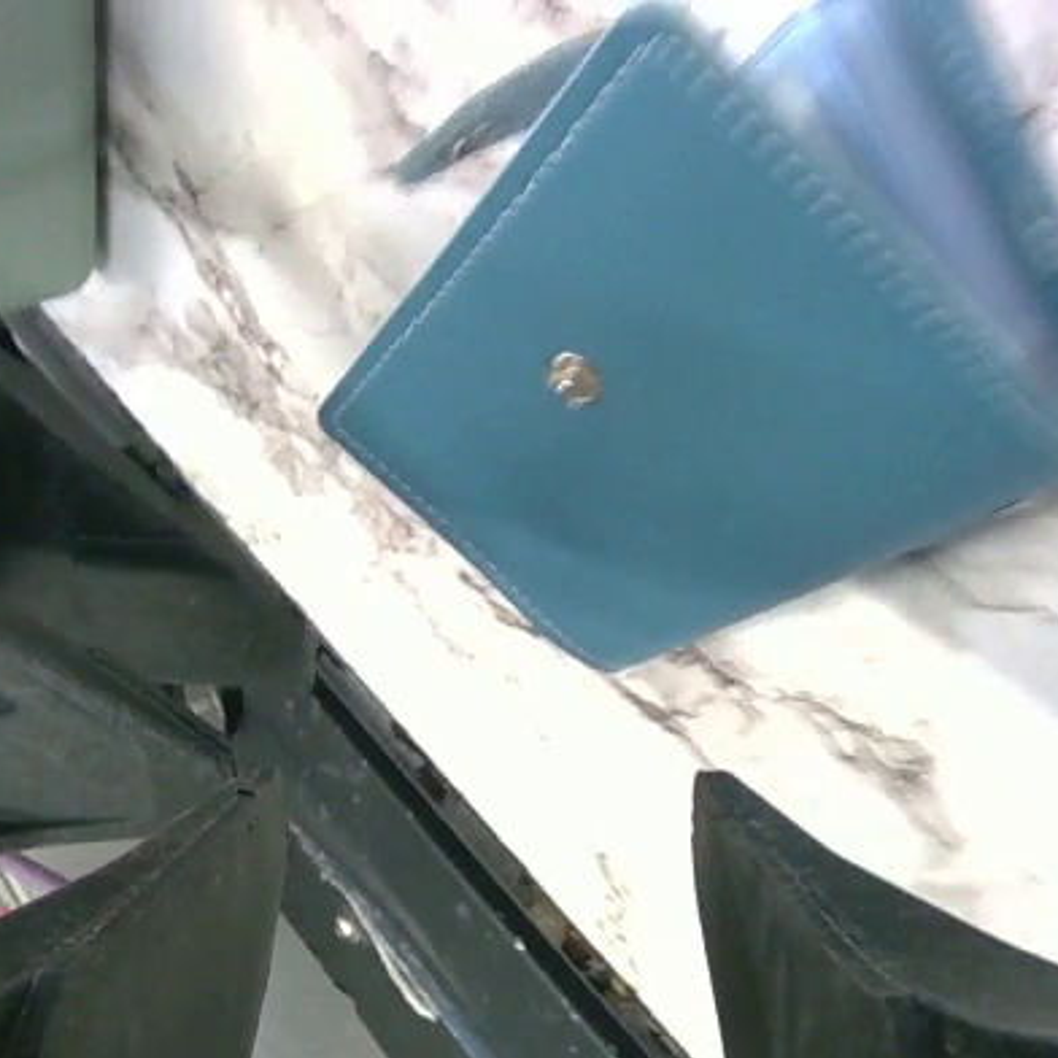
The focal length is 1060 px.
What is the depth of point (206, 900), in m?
0.11
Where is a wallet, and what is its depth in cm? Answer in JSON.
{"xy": [767, 325], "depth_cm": 13.1}
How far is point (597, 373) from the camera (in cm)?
15.0
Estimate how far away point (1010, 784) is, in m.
0.17
